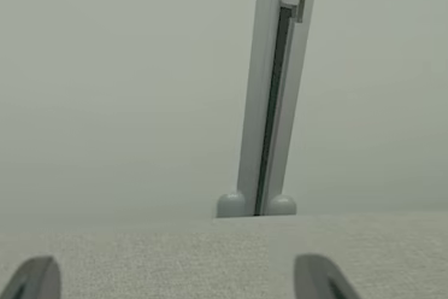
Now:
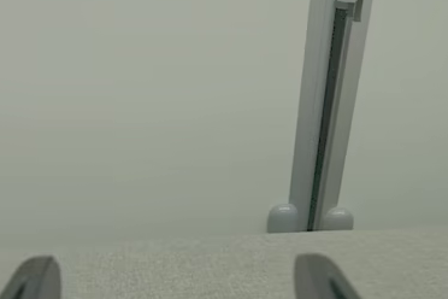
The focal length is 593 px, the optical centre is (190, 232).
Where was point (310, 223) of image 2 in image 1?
[256, 209]
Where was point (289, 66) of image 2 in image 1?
[237, 62]
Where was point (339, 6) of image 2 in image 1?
[283, 7]
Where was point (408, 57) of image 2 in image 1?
[347, 56]
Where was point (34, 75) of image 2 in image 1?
out of view
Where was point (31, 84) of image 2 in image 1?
out of view
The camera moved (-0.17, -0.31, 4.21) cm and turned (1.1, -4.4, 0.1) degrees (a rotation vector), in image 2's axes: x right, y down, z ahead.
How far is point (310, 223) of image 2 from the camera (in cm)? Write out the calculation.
Same point in image 1: (256, 209)
Lens distortion: small
With the camera's turn undone = (256, 209) rotated by (-1.1, 4.4, -0.1) degrees = (303, 220)
Parallax in x = 303 - 310 = -7 px, too small to triangulate
Depth by eye ≈ 77.9 cm
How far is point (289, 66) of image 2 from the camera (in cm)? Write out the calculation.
Same point in image 1: (237, 62)
Lens distortion: small
With the camera's turn undone = (237, 62) rotated by (-1.1, 4.4, -0.1) degrees = (283, 73)
Parallax in y = 73 - 66 = 7 px, too small to triangulate
Depth by eye ≈ 67.8 cm
